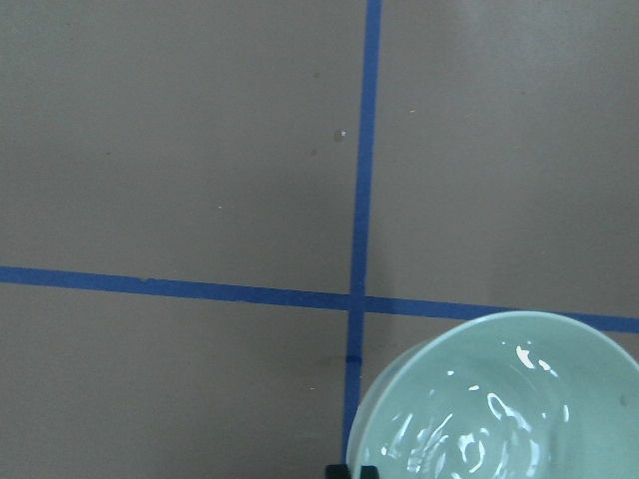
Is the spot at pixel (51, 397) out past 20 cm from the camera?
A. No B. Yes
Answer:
B
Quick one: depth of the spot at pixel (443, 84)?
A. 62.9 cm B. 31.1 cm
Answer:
B
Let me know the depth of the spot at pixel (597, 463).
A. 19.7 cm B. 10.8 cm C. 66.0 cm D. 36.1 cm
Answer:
A
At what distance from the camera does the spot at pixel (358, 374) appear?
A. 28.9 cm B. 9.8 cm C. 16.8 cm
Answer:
A
